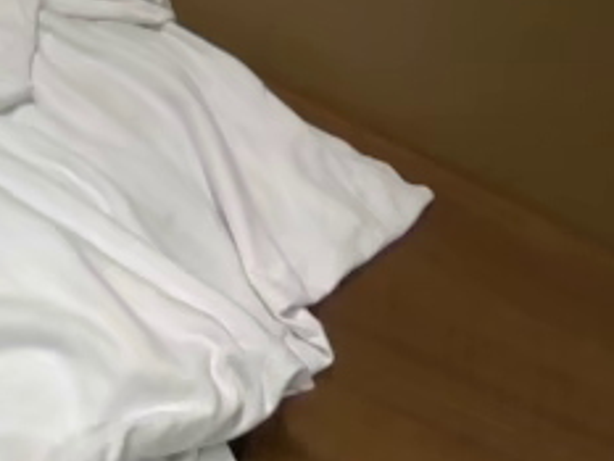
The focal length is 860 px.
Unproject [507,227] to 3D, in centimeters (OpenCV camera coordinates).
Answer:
(14.0, -0.2, 59.0)

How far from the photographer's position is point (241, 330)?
33.0 cm

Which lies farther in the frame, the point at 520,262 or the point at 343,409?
the point at 520,262

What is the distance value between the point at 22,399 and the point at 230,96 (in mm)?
300

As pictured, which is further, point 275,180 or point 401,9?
point 401,9

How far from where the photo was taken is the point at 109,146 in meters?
0.44

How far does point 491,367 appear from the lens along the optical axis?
1.465 ft

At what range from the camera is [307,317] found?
40.5 centimetres

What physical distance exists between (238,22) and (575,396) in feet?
1.12

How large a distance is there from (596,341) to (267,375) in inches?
10.75

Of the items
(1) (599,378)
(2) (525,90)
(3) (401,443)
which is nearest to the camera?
(3) (401,443)

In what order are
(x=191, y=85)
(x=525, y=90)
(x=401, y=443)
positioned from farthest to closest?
1. (x=525, y=90)
2. (x=191, y=85)
3. (x=401, y=443)

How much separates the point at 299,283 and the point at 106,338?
14.4 centimetres

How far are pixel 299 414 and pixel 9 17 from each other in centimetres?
27.4

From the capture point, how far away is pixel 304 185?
0.51 meters

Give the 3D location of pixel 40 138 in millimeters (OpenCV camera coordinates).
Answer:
(-125, -44, 410)

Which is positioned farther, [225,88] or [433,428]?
[225,88]

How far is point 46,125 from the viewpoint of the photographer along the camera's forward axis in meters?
0.42

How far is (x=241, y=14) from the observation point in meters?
0.61

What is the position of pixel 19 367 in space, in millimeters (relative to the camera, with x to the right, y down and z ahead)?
(-94, 45, 288)

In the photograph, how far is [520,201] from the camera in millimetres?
627

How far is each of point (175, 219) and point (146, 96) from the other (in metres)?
0.10

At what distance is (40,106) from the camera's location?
1.426 ft
